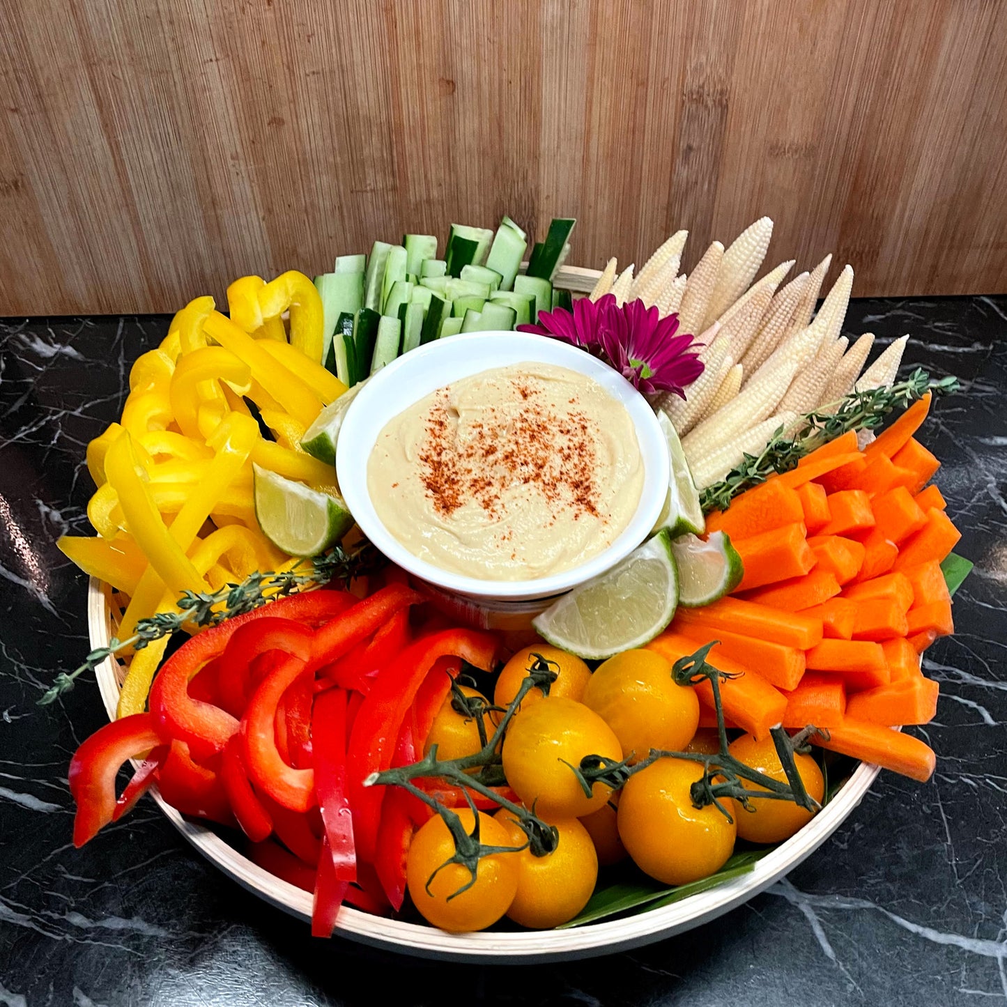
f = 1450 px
Given the bamboo serving tray at (480, 943) and the white ceramic bowl at (465, 366), return the one closer to the camera.
The bamboo serving tray
Given the point at (108, 122) and the vegetable platter at (547, 704), return the one closer to the camera.
The vegetable platter at (547, 704)
Given the lime slice at (617, 605) and the point at (362, 298), return the one closer to the camera.
The lime slice at (617, 605)
What's the depth of the thyme sprig at (228, 603) in this frame?
51.0 cm
depth from camera for the point at (394, 439)
56.3 cm
From this vantage point, how far off is the point at (659, 558)?
53.1 cm
